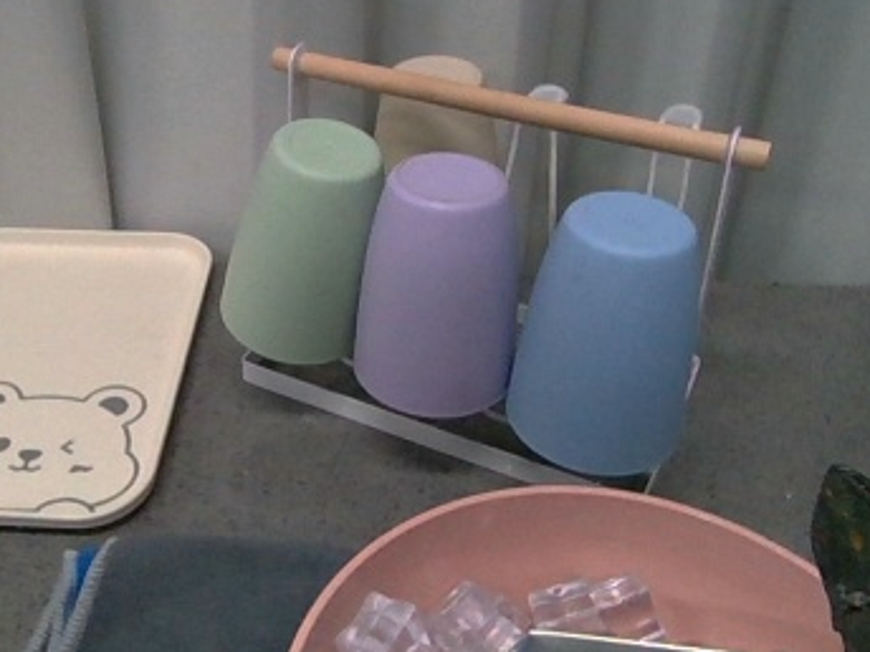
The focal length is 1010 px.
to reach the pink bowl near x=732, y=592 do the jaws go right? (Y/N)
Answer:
Y
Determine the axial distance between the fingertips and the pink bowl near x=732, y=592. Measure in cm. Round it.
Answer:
17 cm
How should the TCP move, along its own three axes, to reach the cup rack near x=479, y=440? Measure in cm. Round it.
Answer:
8 cm right, then 27 cm down, then 33 cm forward
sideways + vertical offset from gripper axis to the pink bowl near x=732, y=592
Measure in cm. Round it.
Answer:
14 cm right, then 20 cm down
